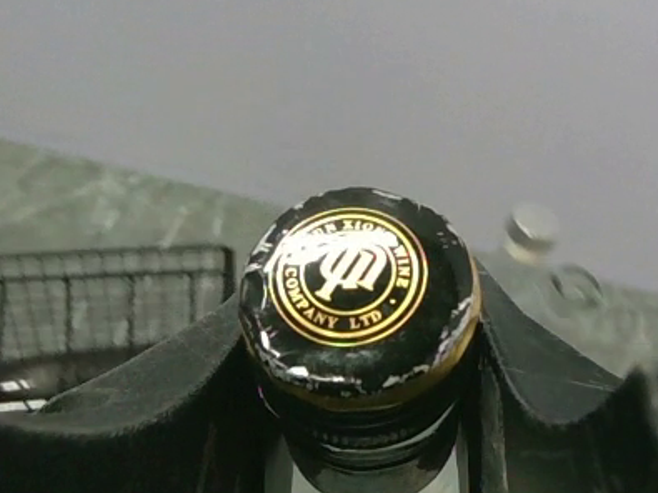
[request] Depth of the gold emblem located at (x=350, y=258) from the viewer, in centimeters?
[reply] Looks like 9.9 centimeters.
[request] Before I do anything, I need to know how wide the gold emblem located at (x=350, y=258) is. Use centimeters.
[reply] I'd estimate 2.1 centimeters.
